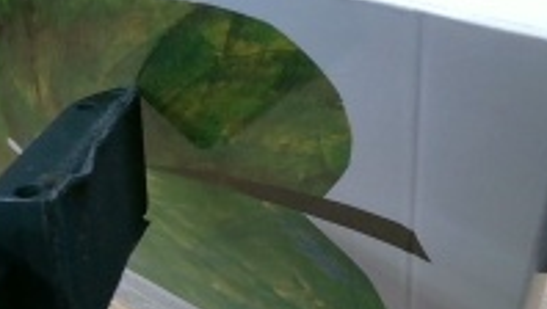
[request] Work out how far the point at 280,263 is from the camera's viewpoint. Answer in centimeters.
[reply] approximately 10.4 cm
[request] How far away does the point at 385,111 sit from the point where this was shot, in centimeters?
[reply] approximately 7.0 cm
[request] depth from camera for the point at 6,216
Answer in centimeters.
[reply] approximately 6.9 cm
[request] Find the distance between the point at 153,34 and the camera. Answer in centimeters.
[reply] approximately 8.5 cm
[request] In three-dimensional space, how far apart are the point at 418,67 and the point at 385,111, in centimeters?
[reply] approximately 0.8 cm
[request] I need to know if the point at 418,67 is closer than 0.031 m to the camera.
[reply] nope
